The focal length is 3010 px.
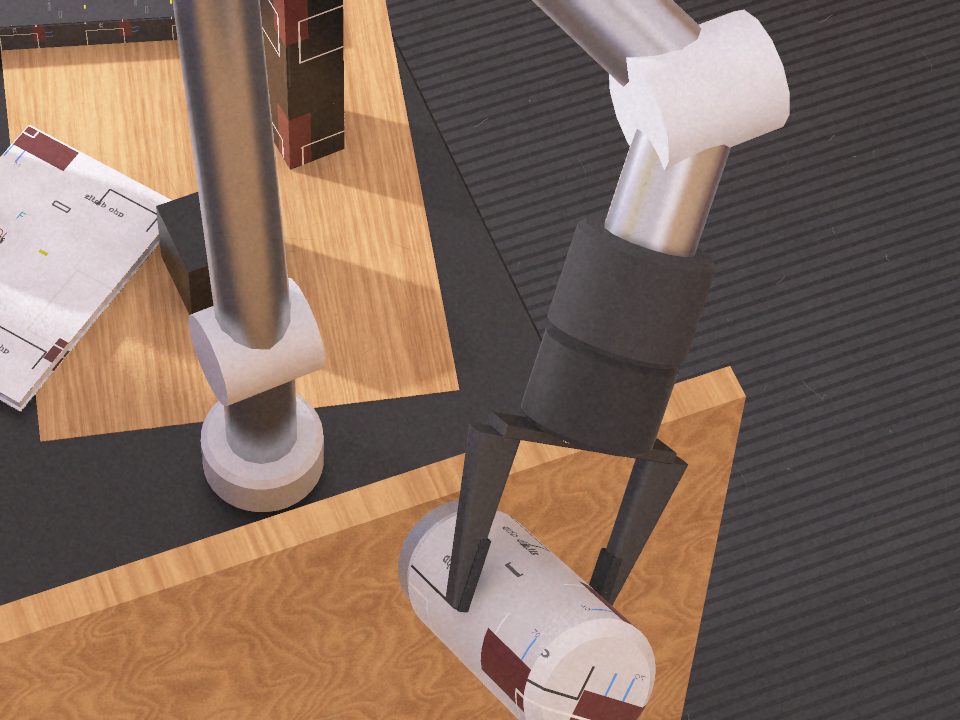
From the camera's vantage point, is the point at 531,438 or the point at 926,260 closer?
the point at 531,438

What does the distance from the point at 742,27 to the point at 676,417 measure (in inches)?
11.77

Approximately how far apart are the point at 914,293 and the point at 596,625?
1.439 metres

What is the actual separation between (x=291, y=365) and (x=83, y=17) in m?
0.394

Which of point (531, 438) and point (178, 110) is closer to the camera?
point (531, 438)

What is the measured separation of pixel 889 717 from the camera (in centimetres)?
247.6

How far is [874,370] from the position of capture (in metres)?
2.659

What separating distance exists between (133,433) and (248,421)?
11.8 cm

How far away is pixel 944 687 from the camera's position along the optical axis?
98.11 inches

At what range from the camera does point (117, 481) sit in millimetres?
1816

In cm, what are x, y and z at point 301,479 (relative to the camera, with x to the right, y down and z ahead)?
(-10.6, 7.1, 178.9)

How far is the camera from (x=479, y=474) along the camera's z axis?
1.341 metres

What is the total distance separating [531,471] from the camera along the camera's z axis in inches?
60.62

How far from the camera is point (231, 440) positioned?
1.779m

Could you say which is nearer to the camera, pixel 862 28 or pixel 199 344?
pixel 199 344

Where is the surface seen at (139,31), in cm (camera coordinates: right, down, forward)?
(-22.5, -21.7, 198.9)

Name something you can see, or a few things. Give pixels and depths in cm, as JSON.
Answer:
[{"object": "jar", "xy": [529, 625], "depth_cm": 132.9}]

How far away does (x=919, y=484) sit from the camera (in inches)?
102.25
